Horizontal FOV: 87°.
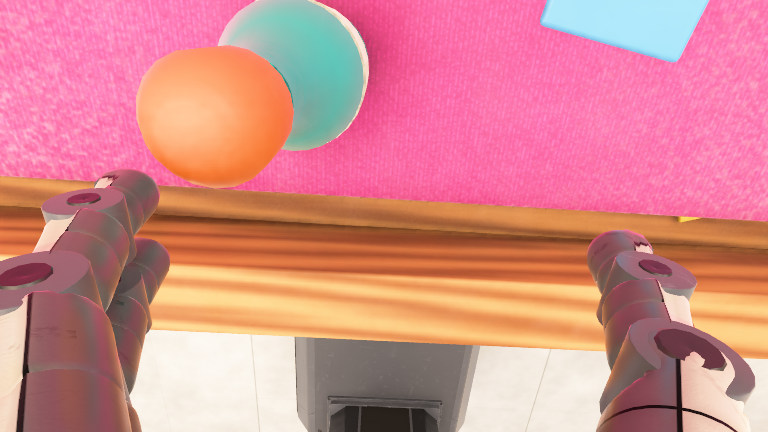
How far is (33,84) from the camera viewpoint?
0.808 feet

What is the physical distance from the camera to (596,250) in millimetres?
124

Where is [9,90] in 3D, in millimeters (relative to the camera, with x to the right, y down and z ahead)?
(-228, -76, 248)

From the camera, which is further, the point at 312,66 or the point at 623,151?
the point at 623,151

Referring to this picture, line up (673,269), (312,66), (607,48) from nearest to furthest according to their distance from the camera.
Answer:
(673,269) → (312,66) → (607,48)

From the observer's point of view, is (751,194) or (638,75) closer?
(638,75)

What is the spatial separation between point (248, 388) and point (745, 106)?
1.470 m

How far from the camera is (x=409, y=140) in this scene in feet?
0.859

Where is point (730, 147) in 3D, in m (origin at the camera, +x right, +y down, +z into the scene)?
(0.226, -0.045, 0.265)

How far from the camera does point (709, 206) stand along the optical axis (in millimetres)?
282

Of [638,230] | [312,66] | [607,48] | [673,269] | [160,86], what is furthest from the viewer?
[638,230]

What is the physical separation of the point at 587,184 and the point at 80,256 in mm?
280

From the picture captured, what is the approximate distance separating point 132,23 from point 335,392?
97.5cm

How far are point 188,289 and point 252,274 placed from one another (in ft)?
0.134

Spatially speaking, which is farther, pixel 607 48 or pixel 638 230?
pixel 638 230

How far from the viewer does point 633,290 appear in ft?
0.318

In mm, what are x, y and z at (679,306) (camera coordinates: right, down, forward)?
(68, 21, 94)

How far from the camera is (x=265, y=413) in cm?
143.0

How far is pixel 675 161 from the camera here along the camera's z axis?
269 mm

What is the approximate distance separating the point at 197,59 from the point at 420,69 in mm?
183

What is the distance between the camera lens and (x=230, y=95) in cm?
7.9

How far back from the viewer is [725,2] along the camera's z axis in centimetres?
23.0

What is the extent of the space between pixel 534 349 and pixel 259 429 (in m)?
1.004
